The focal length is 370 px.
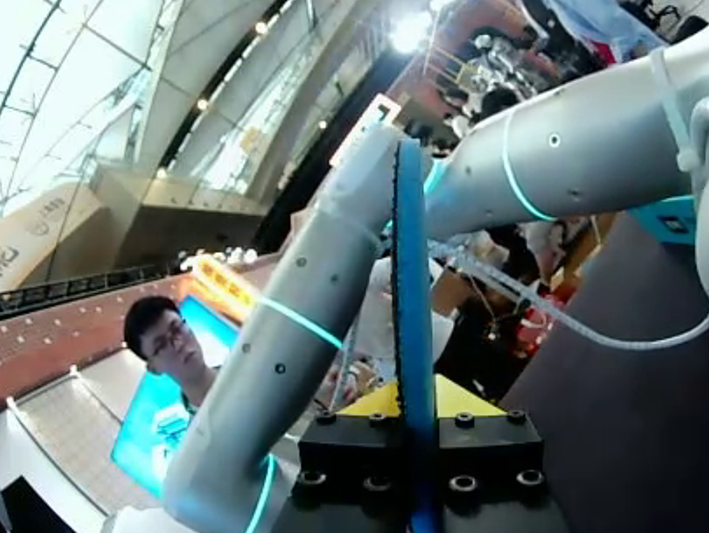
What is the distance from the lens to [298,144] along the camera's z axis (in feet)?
23.013

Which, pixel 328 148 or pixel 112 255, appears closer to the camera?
pixel 112 255

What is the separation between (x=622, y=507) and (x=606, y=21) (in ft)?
4.396

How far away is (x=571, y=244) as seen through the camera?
2330mm

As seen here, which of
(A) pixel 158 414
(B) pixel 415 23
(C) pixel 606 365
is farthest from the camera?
(B) pixel 415 23

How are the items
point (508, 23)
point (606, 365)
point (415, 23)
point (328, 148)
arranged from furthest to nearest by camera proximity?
point (328, 148)
point (415, 23)
point (508, 23)
point (606, 365)

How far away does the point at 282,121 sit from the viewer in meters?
6.683

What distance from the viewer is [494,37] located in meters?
3.990

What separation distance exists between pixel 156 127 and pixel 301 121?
285.9 cm

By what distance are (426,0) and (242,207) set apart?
532.0cm

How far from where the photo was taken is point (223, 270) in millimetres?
5196

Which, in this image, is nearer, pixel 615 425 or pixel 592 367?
pixel 615 425

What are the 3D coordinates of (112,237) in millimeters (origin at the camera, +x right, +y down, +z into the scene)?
(-3809, -362, 4841)

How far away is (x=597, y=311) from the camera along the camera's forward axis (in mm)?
686

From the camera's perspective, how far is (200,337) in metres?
1.459

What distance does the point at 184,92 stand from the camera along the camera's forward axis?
4776 mm

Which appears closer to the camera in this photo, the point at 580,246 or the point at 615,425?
the point at 615,425

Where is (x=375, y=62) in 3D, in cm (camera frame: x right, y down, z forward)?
(28.4, -405.8, 657.7)

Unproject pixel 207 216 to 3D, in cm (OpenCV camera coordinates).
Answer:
(-275.6, -86.8, 642.7)

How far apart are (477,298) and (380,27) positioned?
5983mm

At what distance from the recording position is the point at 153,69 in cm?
404.8

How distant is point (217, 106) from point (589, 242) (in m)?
5.702

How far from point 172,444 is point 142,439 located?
16.3 cm
